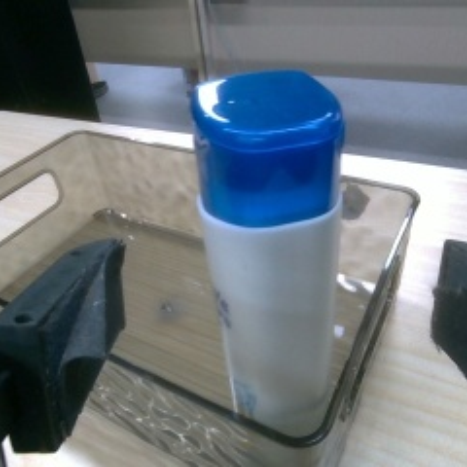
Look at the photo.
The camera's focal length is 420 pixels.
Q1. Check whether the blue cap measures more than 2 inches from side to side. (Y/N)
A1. N.

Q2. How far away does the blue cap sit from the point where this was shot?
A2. Approx. 3.4 inches.

